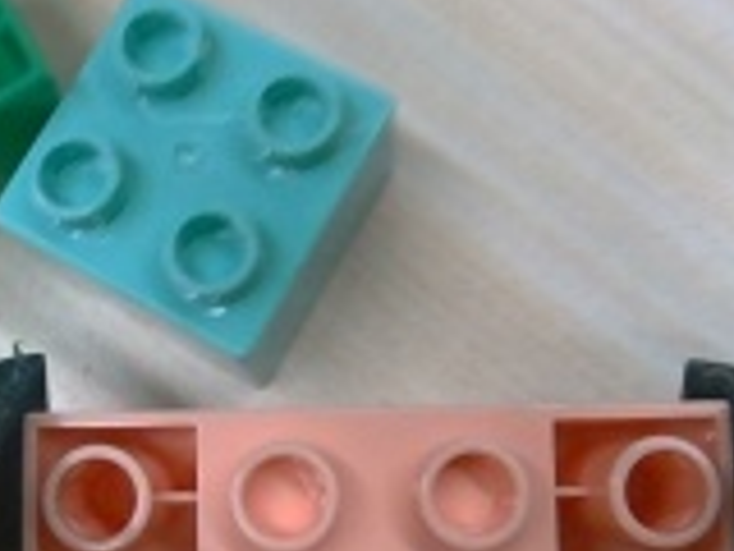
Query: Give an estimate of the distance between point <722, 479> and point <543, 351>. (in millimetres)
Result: Approximately 36mm.
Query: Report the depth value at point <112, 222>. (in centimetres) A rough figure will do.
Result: Approximately 10cm.
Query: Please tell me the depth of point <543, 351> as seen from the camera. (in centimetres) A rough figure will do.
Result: Approximately 12cm.
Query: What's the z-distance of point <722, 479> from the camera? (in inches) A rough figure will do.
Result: Approximately 3in.
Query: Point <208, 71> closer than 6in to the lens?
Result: Yes.
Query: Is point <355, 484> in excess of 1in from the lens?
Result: Yes.
